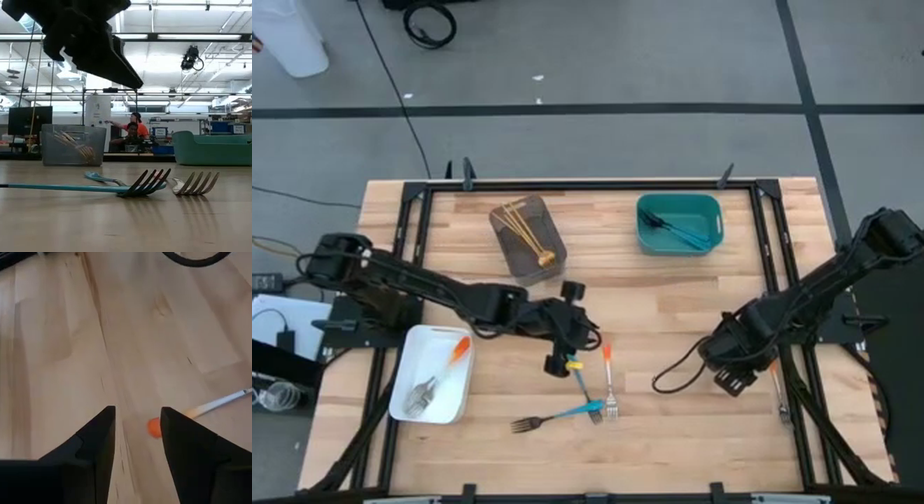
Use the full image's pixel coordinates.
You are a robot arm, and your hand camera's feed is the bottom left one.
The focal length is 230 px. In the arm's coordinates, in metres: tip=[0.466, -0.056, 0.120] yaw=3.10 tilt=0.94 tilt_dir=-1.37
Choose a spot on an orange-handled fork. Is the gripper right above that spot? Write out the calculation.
Orange-handled fork: pixel (236, 395)
Going straight down, the gripper lands at: (174, 466)
Error right in the image ≈ 0.065 m
Error up in the image ≈ 0.056 m
Image right, in the arm's axes = (cos(yaw), sin(yaw)) = (cos(3.10), sin(3.10)) = (-0.999, 0.042)
Image up, in the arm's axes = (-sin(yaw), cos(yaw)) = (-0.042, -0.999)
Move = error right · image right + error up · image up = 0.065 · (-0.999, 0.042) + 0.056 · (-0.042, -0.999) = (-0.067, -0.053) m
Goal = tip + move = (0.466, -0.056) + (-0.067, -0.053) = (0.399, -0.109) m
Distance to move = √((-0.067)² + (-0.053)²) = 0.085 m
Lined up (within 0.02 m)? 0.085 ≥ 0.02, so no
